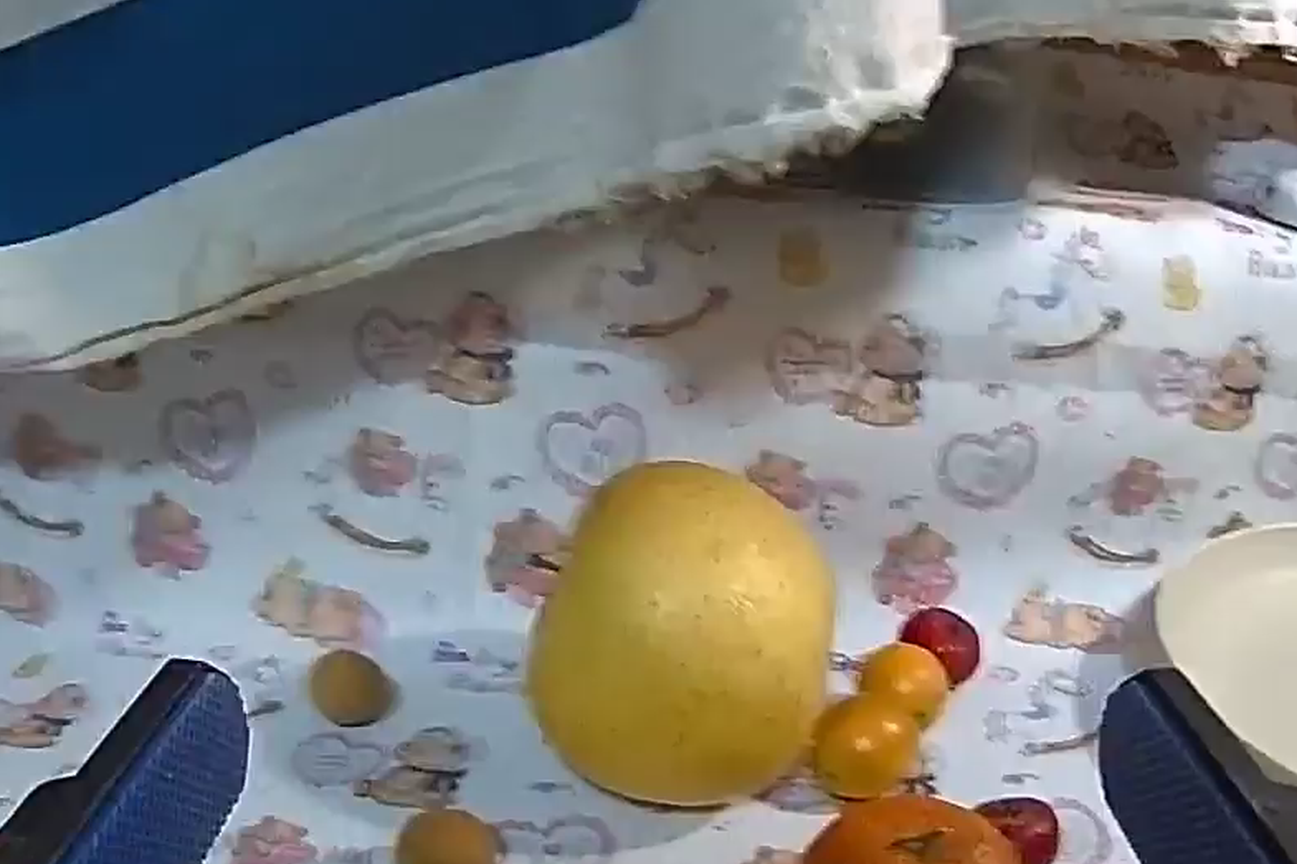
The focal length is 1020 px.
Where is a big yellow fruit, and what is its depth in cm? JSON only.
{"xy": [674, 671], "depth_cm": 22.2}
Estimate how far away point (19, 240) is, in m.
0.257
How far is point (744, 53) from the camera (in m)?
0.213
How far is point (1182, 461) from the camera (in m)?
0.333
